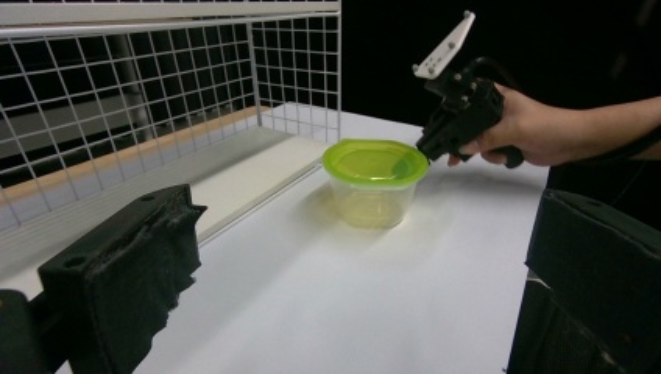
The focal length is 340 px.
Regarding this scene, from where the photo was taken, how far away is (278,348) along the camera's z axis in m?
0.226

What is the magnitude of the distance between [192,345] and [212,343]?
14mm

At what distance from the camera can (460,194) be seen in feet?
1.326

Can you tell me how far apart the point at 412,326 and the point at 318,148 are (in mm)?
296

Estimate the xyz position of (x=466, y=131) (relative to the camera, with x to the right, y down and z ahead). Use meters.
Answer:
(0.144, -0.059, 0.357)

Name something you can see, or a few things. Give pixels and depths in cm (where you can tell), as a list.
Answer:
- lime-green lid [376,165]: 38.0 cm
- white wire rack [156,94]

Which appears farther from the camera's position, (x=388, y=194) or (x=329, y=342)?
(x=388, y=194)

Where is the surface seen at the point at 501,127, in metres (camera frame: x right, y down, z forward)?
(0.182, -0.065, 0.360)

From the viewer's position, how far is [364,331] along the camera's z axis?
239 millimetres

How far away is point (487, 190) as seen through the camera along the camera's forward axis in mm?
411

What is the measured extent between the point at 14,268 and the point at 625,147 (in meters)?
0.567

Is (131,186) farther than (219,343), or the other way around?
(131,186)

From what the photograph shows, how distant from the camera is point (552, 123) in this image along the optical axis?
0.347 meters

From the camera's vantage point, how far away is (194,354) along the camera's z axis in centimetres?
22.2

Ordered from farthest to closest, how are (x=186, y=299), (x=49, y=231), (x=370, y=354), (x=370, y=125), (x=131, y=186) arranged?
1. (x=370, y=125)
2. (x=131, y=186)
3. (x=49, y=231)
4. (x=186, y=299)
5. (x=370, y=354)

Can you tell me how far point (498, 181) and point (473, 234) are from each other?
0.129 m

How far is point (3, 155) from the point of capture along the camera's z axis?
386mm

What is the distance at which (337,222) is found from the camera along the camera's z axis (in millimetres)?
353
